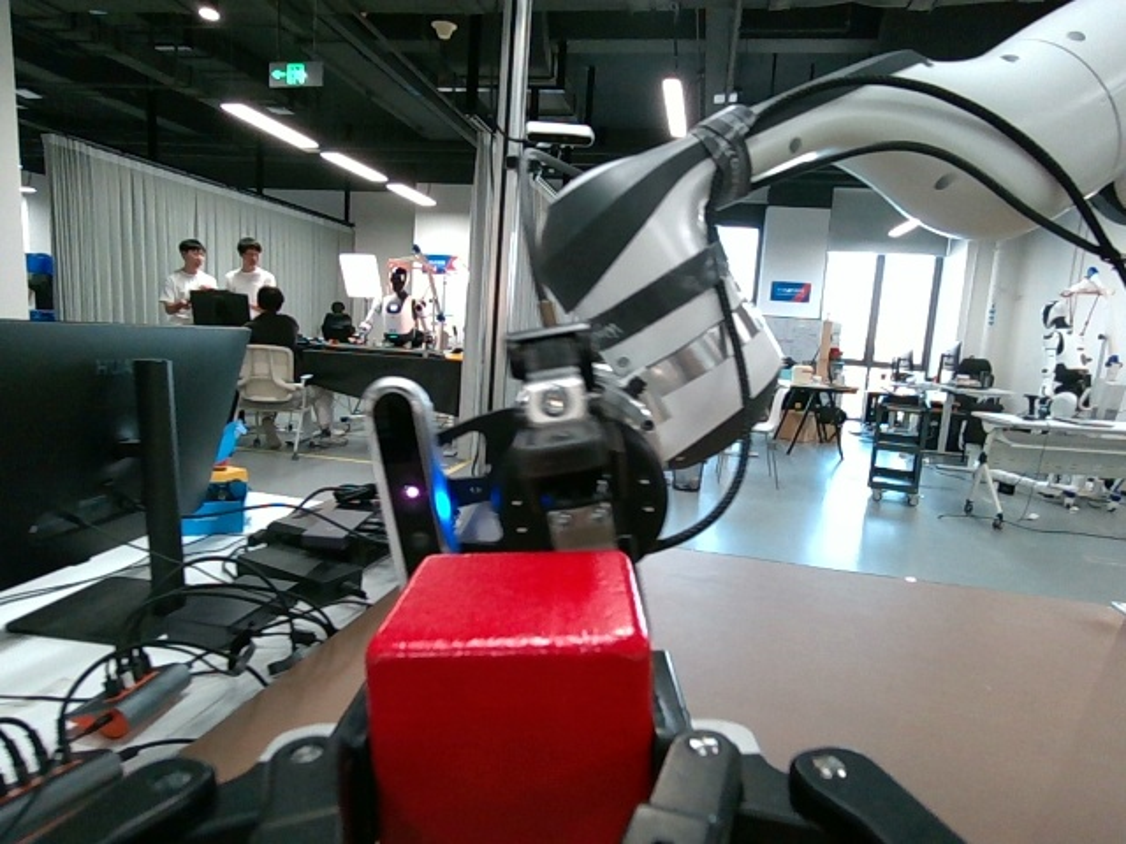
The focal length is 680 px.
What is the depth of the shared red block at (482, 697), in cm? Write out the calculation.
True span ≈ 4.7 cm
Endpoints: (368, 697), (651, 697)
Apparent span = 651 - 368 = 283 px
Distance from the camera = focal length × true span / apparent span = 680 × 4.7 / 283 = 11.3 cm
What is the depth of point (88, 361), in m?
0.805
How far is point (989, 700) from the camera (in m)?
0.825
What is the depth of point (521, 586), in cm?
13.6
